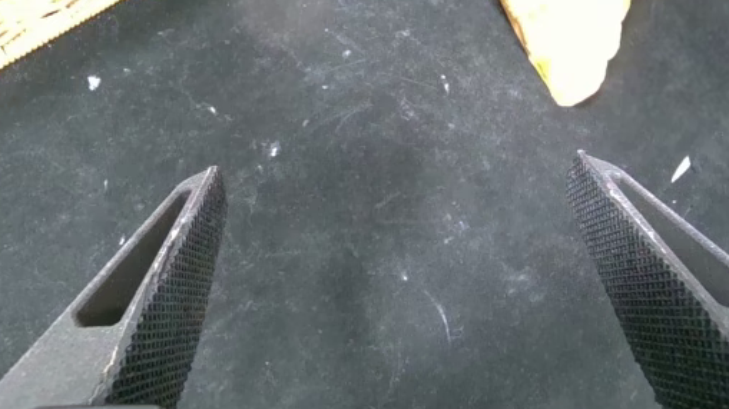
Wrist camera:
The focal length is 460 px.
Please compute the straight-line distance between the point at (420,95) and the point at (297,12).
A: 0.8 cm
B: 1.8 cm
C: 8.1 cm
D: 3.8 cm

C

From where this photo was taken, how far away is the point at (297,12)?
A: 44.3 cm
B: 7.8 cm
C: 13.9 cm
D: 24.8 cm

D

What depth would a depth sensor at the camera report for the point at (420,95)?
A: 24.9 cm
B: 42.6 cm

A

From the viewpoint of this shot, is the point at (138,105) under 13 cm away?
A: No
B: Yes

A

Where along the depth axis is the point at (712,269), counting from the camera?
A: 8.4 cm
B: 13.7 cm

A

